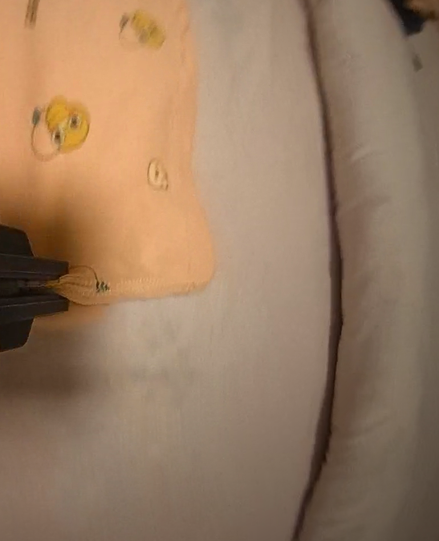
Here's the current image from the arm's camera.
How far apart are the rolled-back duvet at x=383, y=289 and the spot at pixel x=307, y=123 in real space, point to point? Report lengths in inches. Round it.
about 6 inches
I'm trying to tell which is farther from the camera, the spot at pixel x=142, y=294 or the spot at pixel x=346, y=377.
the spot at pixel x=346, y=377
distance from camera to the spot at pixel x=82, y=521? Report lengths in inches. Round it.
about 5 inches
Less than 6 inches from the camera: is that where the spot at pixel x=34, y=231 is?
yes
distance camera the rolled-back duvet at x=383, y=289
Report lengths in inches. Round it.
about 8 inches
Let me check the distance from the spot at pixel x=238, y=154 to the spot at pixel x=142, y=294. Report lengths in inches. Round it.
about 4 inches
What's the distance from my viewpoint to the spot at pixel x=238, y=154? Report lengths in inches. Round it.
about 8 inches
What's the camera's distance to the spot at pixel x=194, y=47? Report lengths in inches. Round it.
about 7 inches
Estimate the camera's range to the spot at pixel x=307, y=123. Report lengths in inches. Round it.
about 10 inches
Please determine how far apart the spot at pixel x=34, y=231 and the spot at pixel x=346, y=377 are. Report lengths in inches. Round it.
about 8 inches
